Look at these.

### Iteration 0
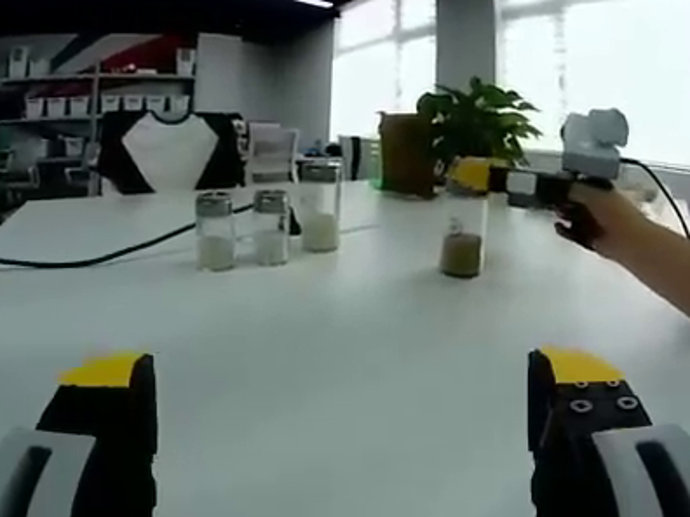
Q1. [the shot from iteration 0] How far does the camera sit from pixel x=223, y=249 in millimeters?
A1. 426 mm


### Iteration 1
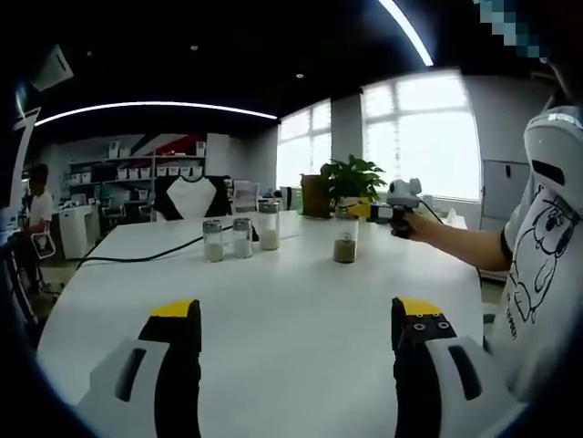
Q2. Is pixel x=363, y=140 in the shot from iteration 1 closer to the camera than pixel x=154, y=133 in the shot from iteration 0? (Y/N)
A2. N


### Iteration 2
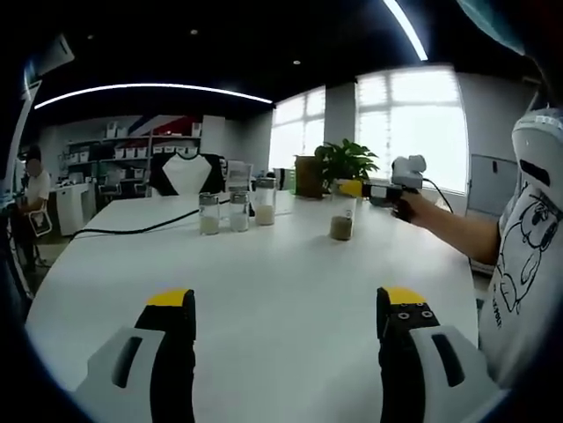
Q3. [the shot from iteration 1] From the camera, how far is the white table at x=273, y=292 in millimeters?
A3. 289 mm


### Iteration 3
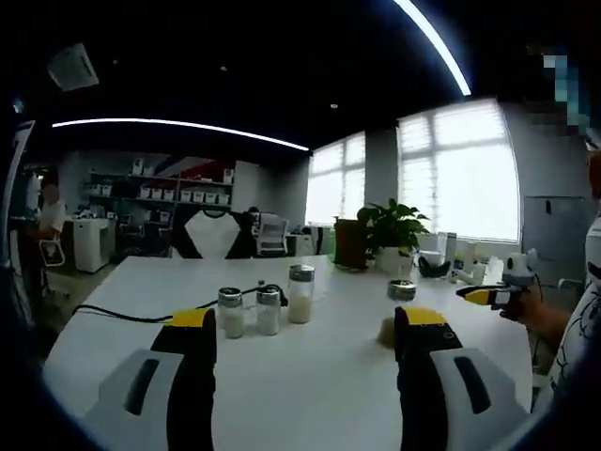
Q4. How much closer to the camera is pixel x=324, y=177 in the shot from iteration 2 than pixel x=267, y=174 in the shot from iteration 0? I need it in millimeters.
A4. 1945 mm

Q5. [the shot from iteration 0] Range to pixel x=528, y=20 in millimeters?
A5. 2078 mm

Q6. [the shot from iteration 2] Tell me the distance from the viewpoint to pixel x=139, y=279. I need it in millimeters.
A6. 180 mm

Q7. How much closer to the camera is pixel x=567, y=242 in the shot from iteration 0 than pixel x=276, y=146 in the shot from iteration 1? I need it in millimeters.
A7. 3856 mm

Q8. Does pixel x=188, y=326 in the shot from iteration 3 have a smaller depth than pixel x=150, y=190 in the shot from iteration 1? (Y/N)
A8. Y

